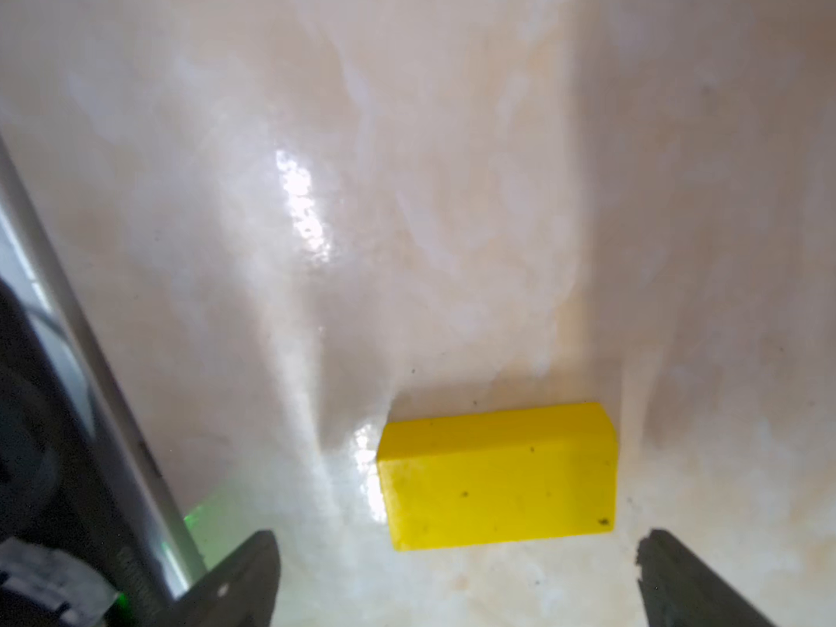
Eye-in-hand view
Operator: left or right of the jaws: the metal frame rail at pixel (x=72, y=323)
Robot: left
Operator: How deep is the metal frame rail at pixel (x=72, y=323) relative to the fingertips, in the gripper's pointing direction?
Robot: ~3.1 centimetres
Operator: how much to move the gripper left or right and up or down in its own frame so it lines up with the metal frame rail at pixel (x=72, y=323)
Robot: 10.1 centimetres to the left, 4.3 centimetres up
